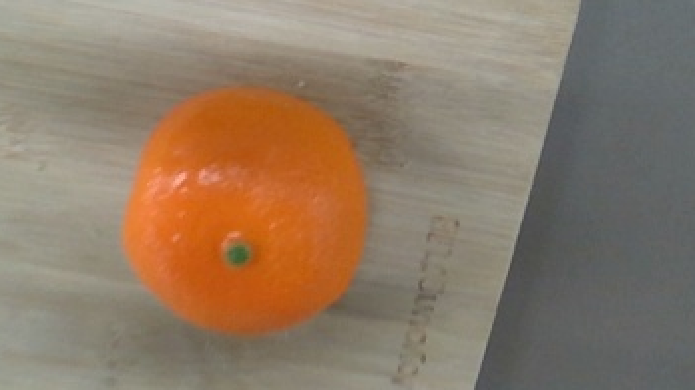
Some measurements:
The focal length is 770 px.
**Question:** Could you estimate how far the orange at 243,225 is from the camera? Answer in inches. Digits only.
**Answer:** 8.2

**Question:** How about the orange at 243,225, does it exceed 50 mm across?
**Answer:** yes

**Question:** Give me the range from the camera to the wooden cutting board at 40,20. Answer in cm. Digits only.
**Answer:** 25.2

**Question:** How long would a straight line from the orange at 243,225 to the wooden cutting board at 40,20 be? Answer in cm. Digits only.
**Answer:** 10.3

